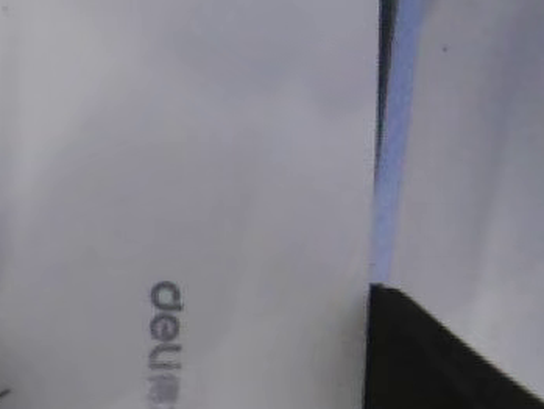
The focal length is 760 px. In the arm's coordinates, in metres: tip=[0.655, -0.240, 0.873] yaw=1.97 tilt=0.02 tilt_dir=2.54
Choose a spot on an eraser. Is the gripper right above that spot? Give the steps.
Eraser: at (164, 222)
Going straight down, the gripper lands at: (159, 338)
Error right in the picture ≈ 0.001 m
Error up in the picture ≈ 0.023 m
Picture right, in the arm's axes = (cos(yaw), sin(yaw)) = (cos(1.97), sin(1.97)) = (-0.389, 0.921)
Picture up, in the arm's axes = (-sin(yaw), cos(yaw)) = (-0.921, -0.389)
Move = error right × picture right + error up × picture up = 0.001 × (-0.389, 0.921) + 0.023 × (-0.921, -0.389) = (-0.022, -0.008) m
New position = tip + move = (0.655, -0.240) + (-0.022, -0.008) = (0.633, -0.248) m
Distance to move = √((-0.022)² + (-0.008)²) = 0.023 m
Lined up (within 0.02 m)? 0.023 ≥ 0.02, so no
